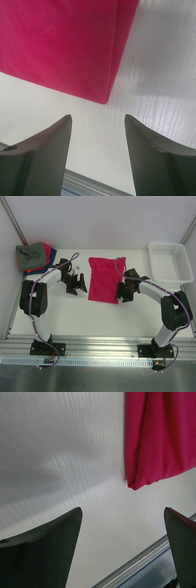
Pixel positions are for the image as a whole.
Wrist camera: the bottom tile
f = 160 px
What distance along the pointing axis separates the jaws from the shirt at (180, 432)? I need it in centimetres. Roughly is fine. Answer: 8 centimetres
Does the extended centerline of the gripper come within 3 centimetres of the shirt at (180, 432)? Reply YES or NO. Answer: NO
